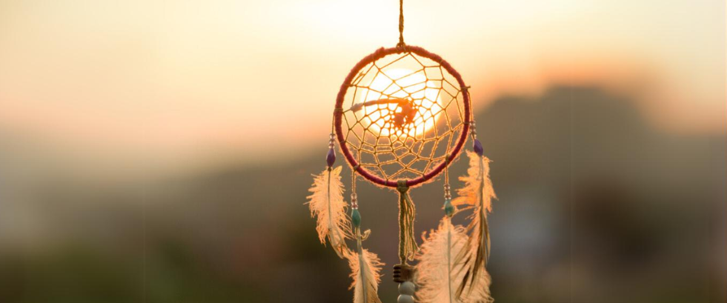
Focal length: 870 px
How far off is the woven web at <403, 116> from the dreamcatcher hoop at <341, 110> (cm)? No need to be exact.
5 centimetres
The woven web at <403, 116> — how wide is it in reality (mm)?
98 millimetres
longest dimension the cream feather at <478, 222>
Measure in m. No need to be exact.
0.10 metres
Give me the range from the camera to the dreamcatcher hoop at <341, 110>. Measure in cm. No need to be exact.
65 centimetres
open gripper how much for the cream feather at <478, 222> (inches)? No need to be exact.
1 inch
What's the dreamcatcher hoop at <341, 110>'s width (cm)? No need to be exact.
11 centimetres
